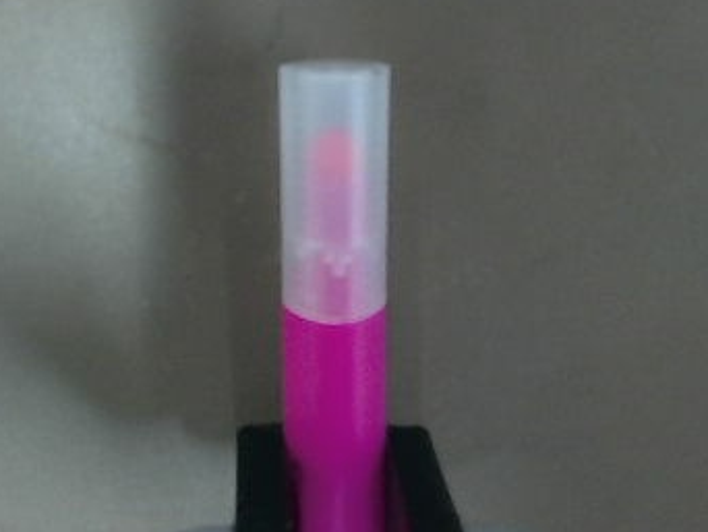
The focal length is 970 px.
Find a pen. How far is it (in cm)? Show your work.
Location: (332, 102)
Endpoints: (284, 348), (384, 348)
Span in the image = 384 - 284 = 100 px
True span ≈ 1.5 cm
Distance from the camera = focal length × true span / span in the image = 970 × 1.5 / 100 = 14.6 cm
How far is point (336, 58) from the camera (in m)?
0.15
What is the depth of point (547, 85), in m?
0.15
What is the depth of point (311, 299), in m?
0.15
